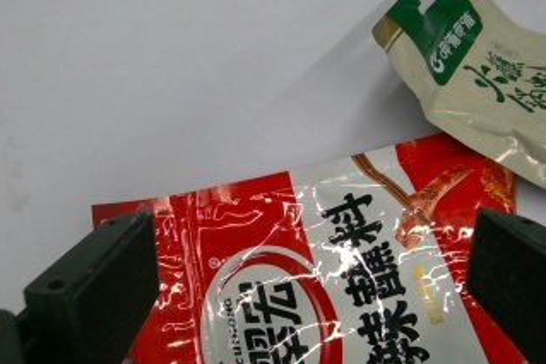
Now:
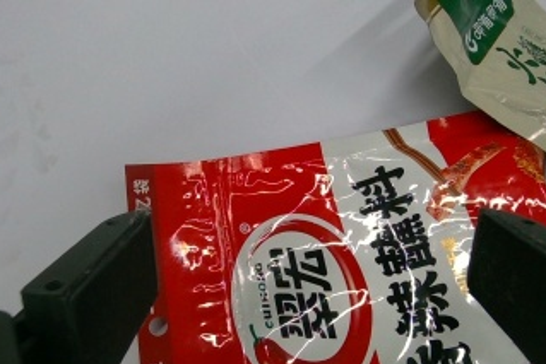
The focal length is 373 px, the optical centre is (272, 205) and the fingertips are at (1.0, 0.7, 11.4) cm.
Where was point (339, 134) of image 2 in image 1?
[308, 161]
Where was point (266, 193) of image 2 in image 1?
[234, 226]
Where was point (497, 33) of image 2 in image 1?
[464, 50]
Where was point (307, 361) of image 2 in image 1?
out of view
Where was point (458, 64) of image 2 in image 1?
[421, 89]
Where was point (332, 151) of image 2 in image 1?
[301, 179]
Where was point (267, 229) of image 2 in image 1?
[236, 263]
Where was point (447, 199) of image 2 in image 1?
[415, 226]
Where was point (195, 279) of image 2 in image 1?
[165, 318]
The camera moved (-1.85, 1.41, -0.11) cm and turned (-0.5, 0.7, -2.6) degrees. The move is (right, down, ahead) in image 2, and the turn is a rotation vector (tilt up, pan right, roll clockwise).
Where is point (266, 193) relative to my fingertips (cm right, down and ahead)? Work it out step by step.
In image 1: (234, 226)
Lens distortion: small
With the camera's turn undone = (234, 226) rotated by (0.5, -0.7, 2.6) degrees = (229, 221)
Shift in x = 229 - 266 = -37 px
Pixels from centre = 229 - 272 = -43 px
Depth = (focal length · move right - pixels from centre · move ahead) / shift = (373 · (-1.85) - (-43) · (-0.11)) / (-37) = (-690.05 - 4.73) / (-37) = -694.78 / (-37) = 18.8 cm
Right of the camera = (x - centre x) · depth / focal length = (266 - 272) · 18.8 / 373 = -0.3 cm
Down from the camera = (y - centre y) · depth / focal length = (193 - 205) · 18.8 / 373 = -0.6 cm
Offset = (right, down, depth) - fingertips = (-0.3, -0.6, 18.8) - (1.0, 0.7, 11.4) = (-1.3, -1.3, 7.4) cm
Between the fingers? no
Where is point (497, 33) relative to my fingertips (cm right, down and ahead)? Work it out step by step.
In image 1: (464, 50)
Lens distortion: small
With the camera's turn undone = (464, 50) rotated by (0.5, -0.7, 2.6) degrees = (466, 56)
Shift in x = 466 - 497 = -31 px
Pixels from centre = 466 - 272 = 194 px
Depth = (focal length · move right - pixels from centre · move ahead) / shift = (373 · (-1.85) - 194 · (-0.11)) / (-31) = (-690.05 - (-21.34)) / (-31) = -668.71 / (-31) = 21.6 cm
Right of the camera ≈ 13.2 cm
Down from the camera ≈ -10.1 cm
Offset = (right, down, depth) - fingertips = (13.2, -10.1, 21.6) - (1.0, 0.7, 11.4) = (12.2, -10.8, 10.2) cm
Between the fingers? no
